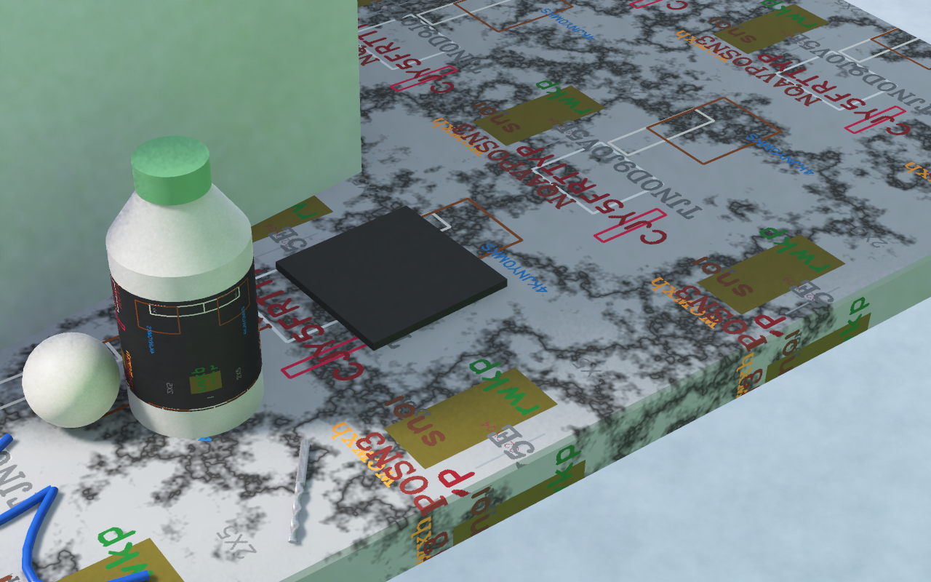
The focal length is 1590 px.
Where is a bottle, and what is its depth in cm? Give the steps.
Location: (185, 295)
Edge pixels: (169, 136), (196, 437)
Apparent span = √((196 − 169)² + (437 − 136)²) = 302 px
True span ≈ 12.8 cm
Distance from the camera = focal length × true span ÷ apparent span = 1590 × 12.8 ÷ 302 = 67.4 cm
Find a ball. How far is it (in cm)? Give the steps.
Location: (70, 380)
Edge pixels: (22, 380), (119, 380)
Apparent span = 119 − 22 = 97 px
True span ≈ 3.9 cm
Distance from the camera = focal length × true span ÷ apparent span = 1590 × 3.9 ÷ 97 = 63.9 cm
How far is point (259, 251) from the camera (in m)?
0.774
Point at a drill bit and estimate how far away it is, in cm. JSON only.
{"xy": [299, 489], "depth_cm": 63.9}
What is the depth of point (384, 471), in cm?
65.3
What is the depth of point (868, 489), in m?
1.916
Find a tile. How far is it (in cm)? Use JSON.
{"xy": [390, 276], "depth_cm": 75.2}
